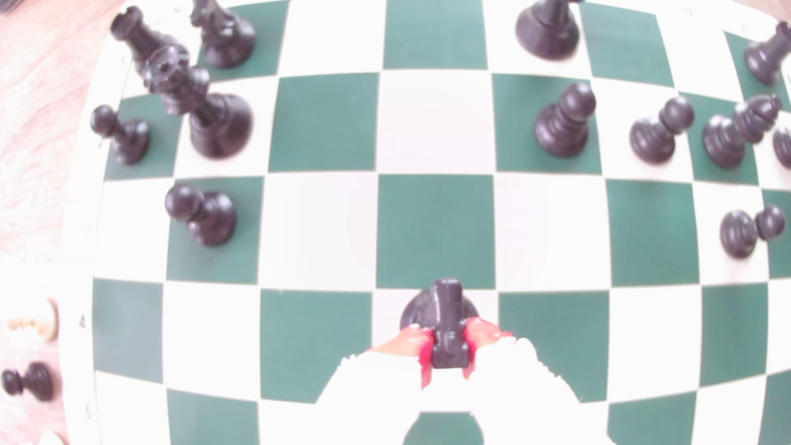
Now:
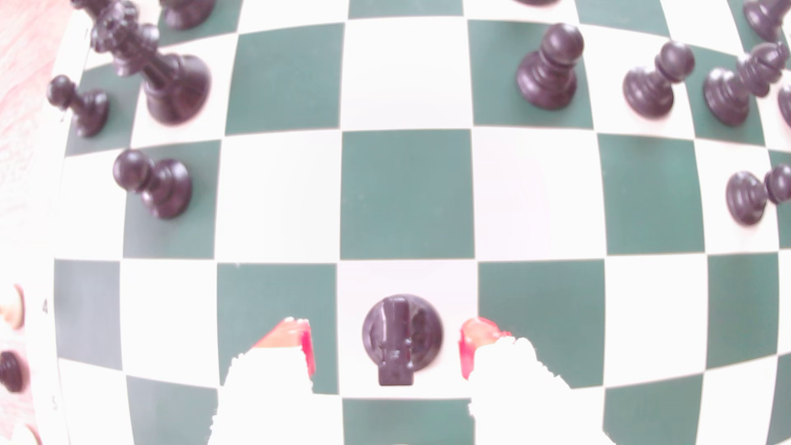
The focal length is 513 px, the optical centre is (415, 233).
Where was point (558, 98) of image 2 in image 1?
[571, 148]
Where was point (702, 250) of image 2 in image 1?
[697, 281]
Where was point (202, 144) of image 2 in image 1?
[246, 179]
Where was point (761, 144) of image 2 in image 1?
[755, 183]
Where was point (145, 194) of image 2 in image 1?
[192, 224]
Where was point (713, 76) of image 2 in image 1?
[713, 122]
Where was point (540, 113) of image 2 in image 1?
[555, 160]
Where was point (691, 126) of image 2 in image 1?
[690, 170]
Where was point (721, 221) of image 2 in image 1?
[715, 255]
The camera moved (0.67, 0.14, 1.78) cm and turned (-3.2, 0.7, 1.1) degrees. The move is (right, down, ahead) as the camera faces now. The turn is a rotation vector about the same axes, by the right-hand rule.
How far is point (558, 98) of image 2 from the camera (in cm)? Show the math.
In image 1: (571, 148)
Lens distortion: too large to triangulate
Depth ≈ 13.9 cm
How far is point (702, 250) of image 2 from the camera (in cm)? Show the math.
In image 1: (697, 281)
Lens distortion: too large to triangulate
Depth ≈ 13.7 cm
